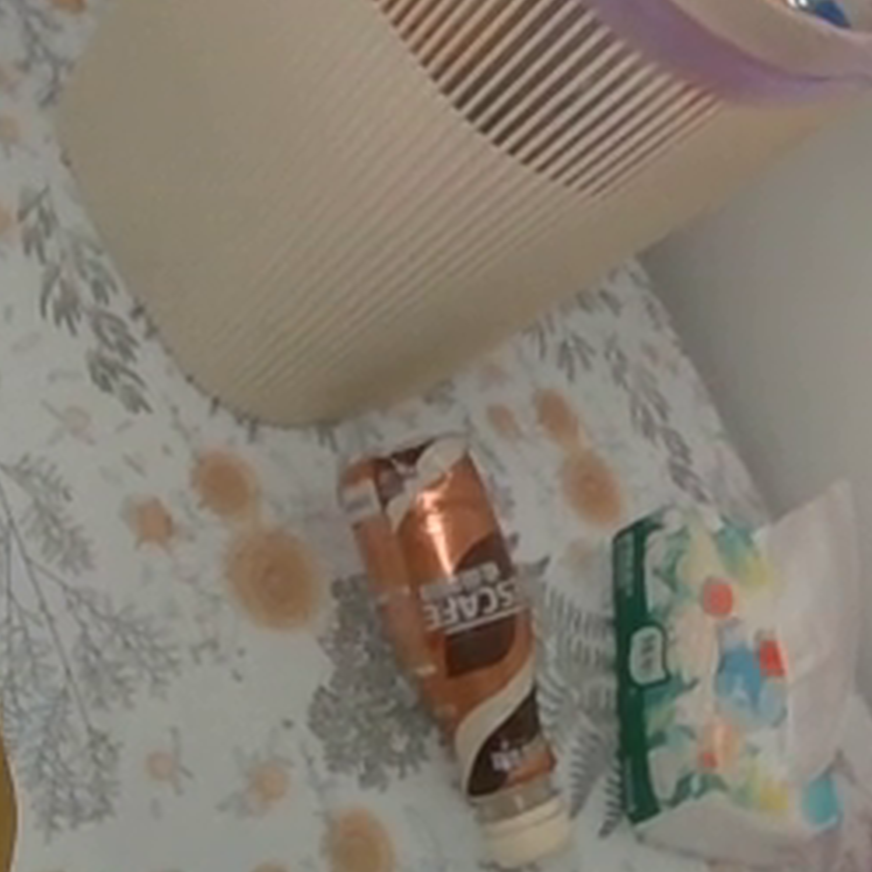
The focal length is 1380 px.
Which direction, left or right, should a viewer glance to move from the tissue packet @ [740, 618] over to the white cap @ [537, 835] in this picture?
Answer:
Left.
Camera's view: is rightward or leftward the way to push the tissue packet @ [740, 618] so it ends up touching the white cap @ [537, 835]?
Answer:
Leftward.
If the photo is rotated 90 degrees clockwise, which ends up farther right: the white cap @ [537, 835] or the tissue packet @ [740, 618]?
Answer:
The tissue packet.
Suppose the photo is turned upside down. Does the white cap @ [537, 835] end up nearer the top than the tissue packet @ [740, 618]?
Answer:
Yes.
